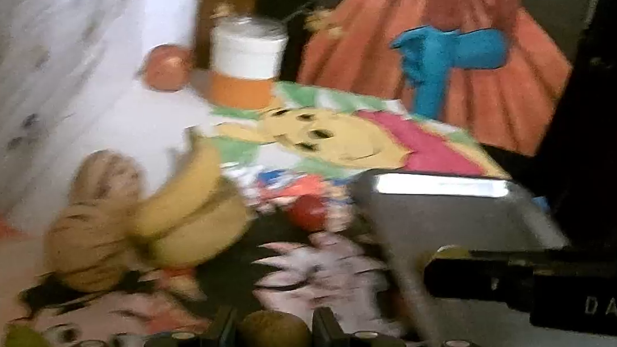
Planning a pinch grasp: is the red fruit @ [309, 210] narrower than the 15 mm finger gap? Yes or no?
no
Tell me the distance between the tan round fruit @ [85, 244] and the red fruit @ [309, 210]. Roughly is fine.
166 mm or so.
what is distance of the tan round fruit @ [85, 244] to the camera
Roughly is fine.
Around 203 mm.
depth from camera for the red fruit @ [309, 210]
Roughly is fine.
About 312 mm from the camera.
